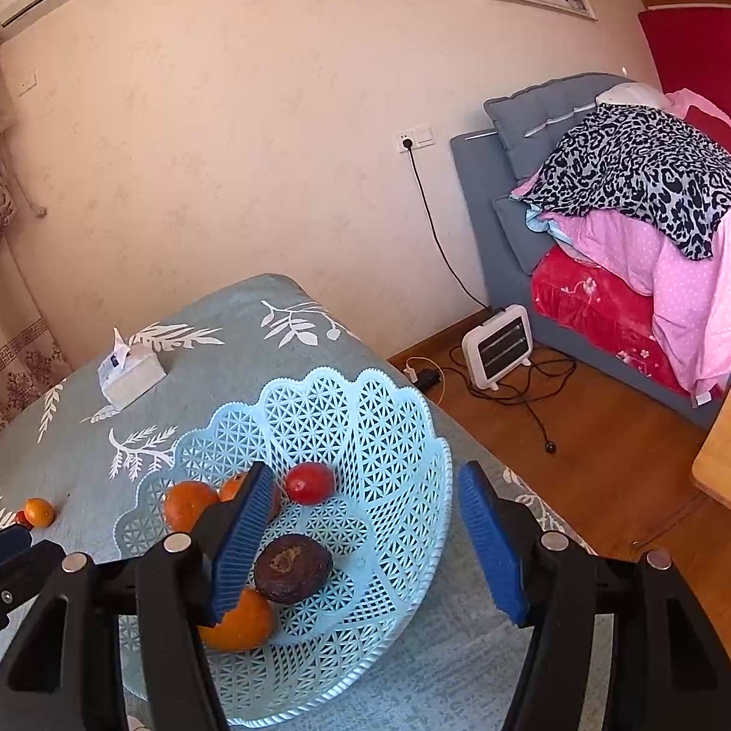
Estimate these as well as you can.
Suppose the dark brown fruit at pixel (293, 565) and the small heater at pixel (500, 345) were shifted, keeping their distances from the camera, so it looked straight through both. Which would be at the back, the small heater at pixel (500, 345) or the dark brown fruit at pixel (293, 565)? Answer: the small heater
Approaching the red tomato at pixel (310, 482) to sweep it apart from the small heater at pixel (500, 345): come at it from the right or left, in camera terms? Answer: right
In a selfie-style mirrored version of this photo, is the small heater at pixel (500, 345) on the left side? Answer: yes
Is it a mistake to think the small heater at pixel (500, 345) is larger in real life than the red tomato at pixel (310, 482)? Answer: no
If someone subtracted the length of the small heater at pixel (500, 345) from the length of the red tomato at pixel (310, 482) and got a negative number, did they make an error? Answer: no
